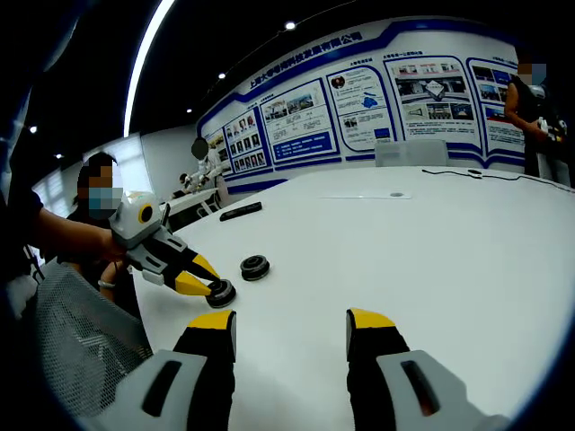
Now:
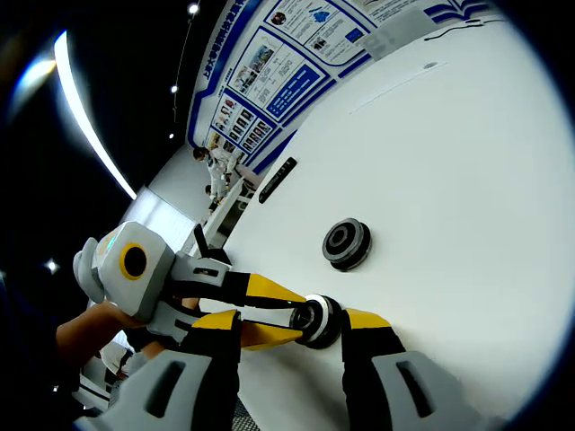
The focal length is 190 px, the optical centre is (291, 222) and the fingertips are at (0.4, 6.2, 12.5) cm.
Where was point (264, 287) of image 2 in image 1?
[202, 262]
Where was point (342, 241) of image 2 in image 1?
[252, 263]
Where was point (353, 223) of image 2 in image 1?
[263, 258]
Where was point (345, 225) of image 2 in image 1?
[259, 257]
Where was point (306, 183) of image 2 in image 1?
[257, 227]
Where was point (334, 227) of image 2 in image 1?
[254, 256]
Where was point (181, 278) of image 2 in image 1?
[158, 239]
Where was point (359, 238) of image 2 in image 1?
[261, 266]
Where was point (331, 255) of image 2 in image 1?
[243, 267]
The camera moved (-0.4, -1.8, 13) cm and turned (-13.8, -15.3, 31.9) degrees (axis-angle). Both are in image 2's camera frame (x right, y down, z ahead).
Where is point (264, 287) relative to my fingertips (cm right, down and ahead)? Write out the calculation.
Same point in image 1: (202, 262)
Lens distortion: too large to triangulate
Depth by eye ≈ 14.0 cm
Right of the camera ≈ -2.1 cm
Down from the camera ≈ 5.1 cm
Offset = (right, down, depth) - fingertips = (-2.1, 5.1, 14.0) - (0.4, 6.2, 12.5) = (-2.5, -1.1, 1.5) cm
Between the fingers? maybe
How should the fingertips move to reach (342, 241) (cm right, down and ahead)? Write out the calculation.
Same point in image 1: (252, 263)
Lens distortion: small
Corrected for the turn = (252, 263) rotated by (13.8, 15.3, -31.9) degrees = (316, 219)
Disparity in x = 316 - 342 = -26 px
Pixels from centre = 316 - 291 = 25 px
Depth = (focal length · move right - pixels from centre · move ahead) / disparity = (190 · (-0.4) - 25 · 13) / (-26) = (-76 - 325) / (-26) = -401 / (-26) = 15.4 cm
Right of the camera ≈ 4.3 cm
Down from the camera ≈ 1.6 cm
Offset = (right, down, depth) - fingertips = (4.3, 1.6, 15.4) - (0.4, 6.2, 12.5) = (3.9, -4.6, 2.9) cm
Between the fingers? no
